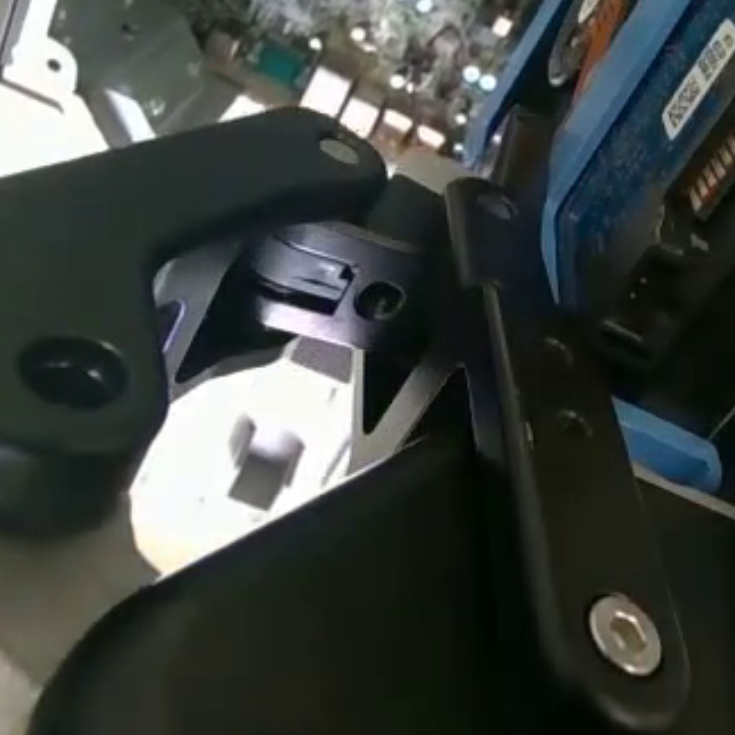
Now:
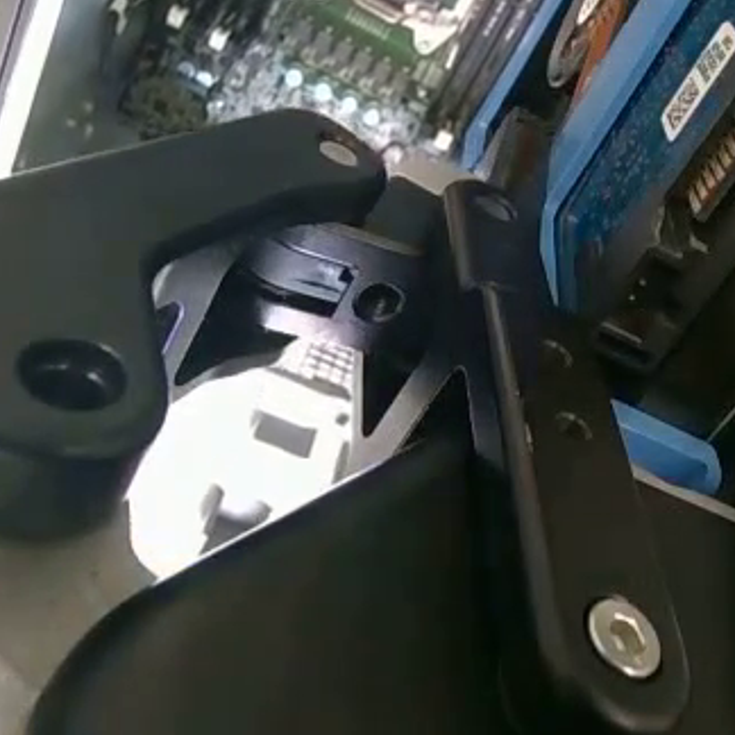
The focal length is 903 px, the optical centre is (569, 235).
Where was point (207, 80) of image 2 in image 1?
out of view
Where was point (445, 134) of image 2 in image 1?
[504, 21]
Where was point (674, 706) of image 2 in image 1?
on the gripper
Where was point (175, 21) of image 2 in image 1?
out of view
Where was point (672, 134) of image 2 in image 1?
moved
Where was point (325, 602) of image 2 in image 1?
on the gripper
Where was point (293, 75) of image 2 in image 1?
out of view
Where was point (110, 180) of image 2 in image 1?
on the gripper
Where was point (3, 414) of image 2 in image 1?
on the gripper
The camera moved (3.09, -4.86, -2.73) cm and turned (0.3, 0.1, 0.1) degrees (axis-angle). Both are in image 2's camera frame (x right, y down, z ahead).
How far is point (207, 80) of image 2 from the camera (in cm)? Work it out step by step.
Same point in image 1: out of view, so can't triangulate
Depth by eye ~ 44.7 cm
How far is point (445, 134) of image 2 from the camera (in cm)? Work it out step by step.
Same point in image 1: (504, 21)
Lens distortion: small
Without the rotation = (504, 21) rotated by (-0.3, -0.1, -0.1) degrees = (502, 26)
Shift in y = 26 - 134 = -108 px
Pixels from centre = 26 - 235 = -209 px
Depth = (focal length * move down - pixels from centre * move ahead) / shift = (903 * (-4.86) - (-209) * (-2.73)) / (-108) = (-4388.58 - 570.57) / (-108) = -4959.15 / (-108) = 45.9 cm
